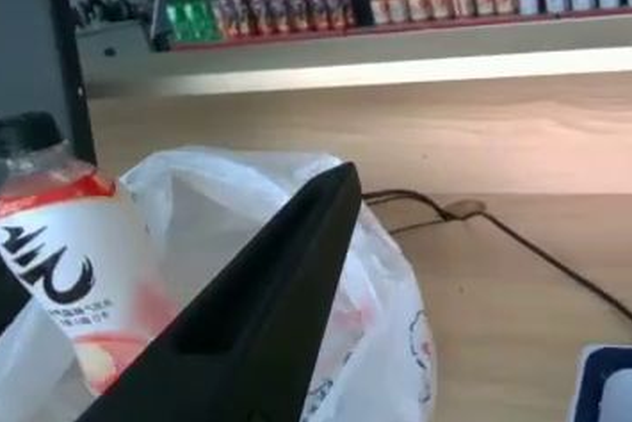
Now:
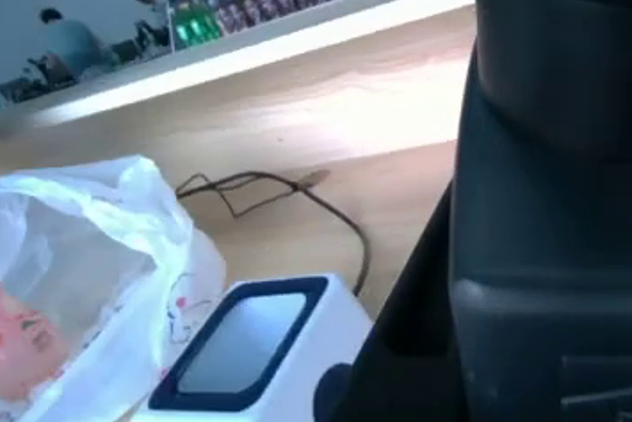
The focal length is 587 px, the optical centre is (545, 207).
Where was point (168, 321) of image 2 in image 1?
[419, 371]
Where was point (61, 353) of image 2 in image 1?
hidden
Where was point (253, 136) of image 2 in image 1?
[391, 147]
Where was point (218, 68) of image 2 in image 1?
[443, 71]
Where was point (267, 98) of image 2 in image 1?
[432, 112]
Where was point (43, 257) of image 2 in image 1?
[175, 256]
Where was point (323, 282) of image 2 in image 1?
out of view
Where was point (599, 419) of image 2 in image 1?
moved
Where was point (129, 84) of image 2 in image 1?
[305, 67]
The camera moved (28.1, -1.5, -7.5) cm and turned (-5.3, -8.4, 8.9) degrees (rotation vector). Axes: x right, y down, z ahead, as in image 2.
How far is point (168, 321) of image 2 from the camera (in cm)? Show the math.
In image 1: (419, 371)
Lens distortion: small
With the camera's turn undone = (419, 371) rotated by (5.3, 8.4, -8.9) degrees = (530, 322)
Parallax in x = 530 - 168 = 362 px
Pixels from centre = 530 - 545 = -15 px
Depth = (focal length * move right - pixels from centre * move ahead) / parallax = (587 * 28.1 - (-15) * (-7.5)) / 362 = (16494.7 - 112.5) / 362 = 16382.2 / 362 = 45.3 cm
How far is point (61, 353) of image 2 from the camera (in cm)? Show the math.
In image 1: hidden, so can't triangulate
Estimated depth: about 51.7 cm
